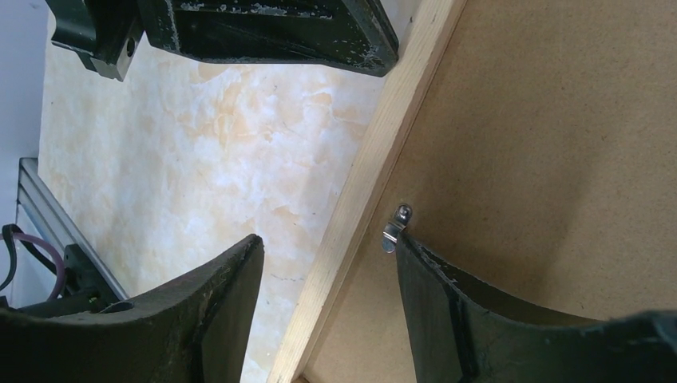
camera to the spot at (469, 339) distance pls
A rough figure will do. Around 7 cm.
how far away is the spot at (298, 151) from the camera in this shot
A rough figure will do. Looks like 20 cm.
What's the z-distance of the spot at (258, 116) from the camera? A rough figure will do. 21 cm or so.
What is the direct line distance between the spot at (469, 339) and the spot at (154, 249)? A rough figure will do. About 30 cm.
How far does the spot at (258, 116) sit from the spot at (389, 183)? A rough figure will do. Roughly 10 cm.
